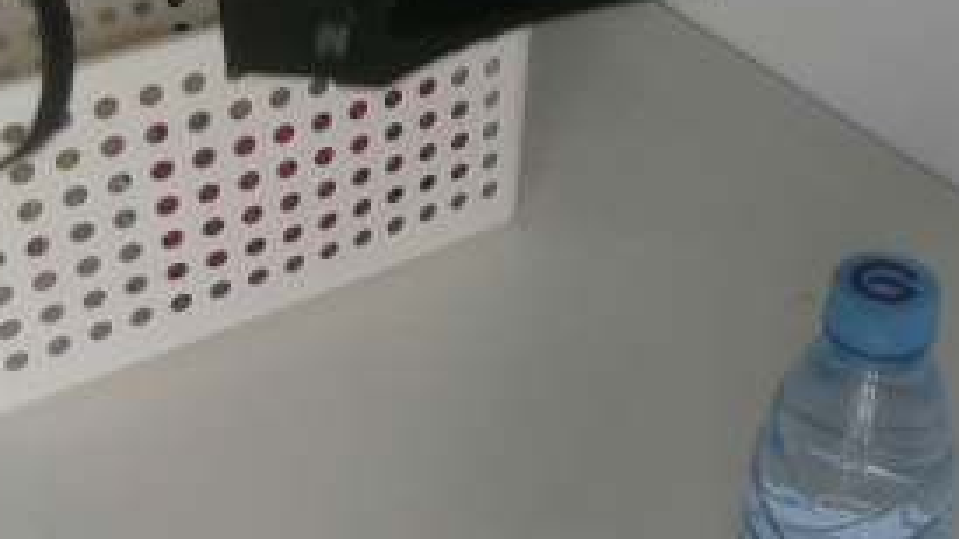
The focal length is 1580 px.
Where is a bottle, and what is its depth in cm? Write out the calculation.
Location: (848, 498)
Endpoints: (754, 468), (950, 507)
Span in the image = √((950 - 754)² + (507 - 468)²) = 200 px
Physical span ≈ 5.9 cm
Distance = focal length · physical span / span in the image = 1580 · 5.9 / 200 = 46.6 cm
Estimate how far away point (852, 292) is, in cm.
43.5
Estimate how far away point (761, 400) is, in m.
0.649
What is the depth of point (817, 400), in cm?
45.3
